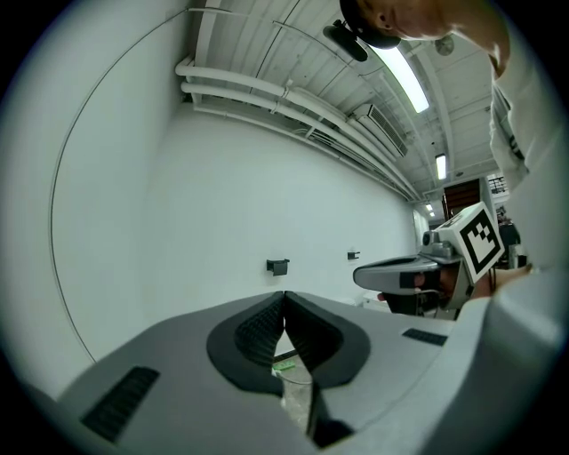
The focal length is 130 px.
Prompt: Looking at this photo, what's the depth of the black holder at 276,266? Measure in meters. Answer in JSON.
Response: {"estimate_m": 1.09}

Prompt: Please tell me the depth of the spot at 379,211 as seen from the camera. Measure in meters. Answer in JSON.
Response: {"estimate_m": 2.21}

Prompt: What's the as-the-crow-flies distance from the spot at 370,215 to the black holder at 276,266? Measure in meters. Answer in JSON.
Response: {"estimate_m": 1.86}

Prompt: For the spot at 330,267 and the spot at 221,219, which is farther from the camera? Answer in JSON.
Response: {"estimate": "spot at 330,267"}

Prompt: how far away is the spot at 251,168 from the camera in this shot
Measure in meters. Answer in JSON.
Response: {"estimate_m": 1.22}

